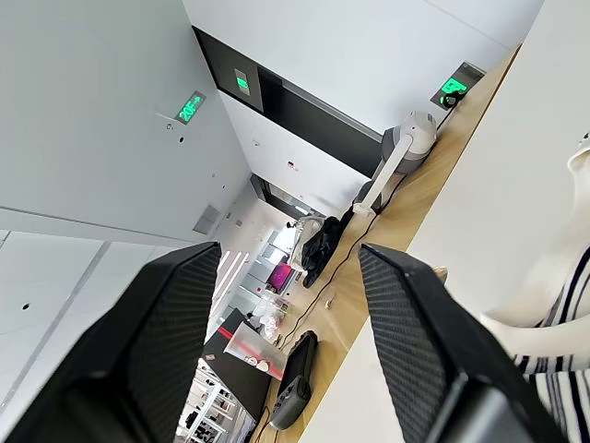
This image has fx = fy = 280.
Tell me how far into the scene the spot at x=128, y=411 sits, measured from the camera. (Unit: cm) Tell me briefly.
The spot at x=128, y=411 lies at roughly 5.3 cm from the camera.
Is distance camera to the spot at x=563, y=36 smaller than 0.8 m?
yes
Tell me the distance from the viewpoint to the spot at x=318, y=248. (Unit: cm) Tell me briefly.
The z-distance from the camera to the spot at x=318, y=248 is 137.6 cm.
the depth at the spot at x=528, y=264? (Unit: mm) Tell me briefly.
The camera is separated from the spot at x=528, y=264 by 215 mm.
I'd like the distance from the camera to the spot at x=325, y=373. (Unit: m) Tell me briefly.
The camera is separated from the spot at x=325, y=373 by 0.486 m.
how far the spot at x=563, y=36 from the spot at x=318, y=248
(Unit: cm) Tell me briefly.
Between the spot at x=563, y=36 and the spot at x=318, y=248, the distance is 110.0 cm.
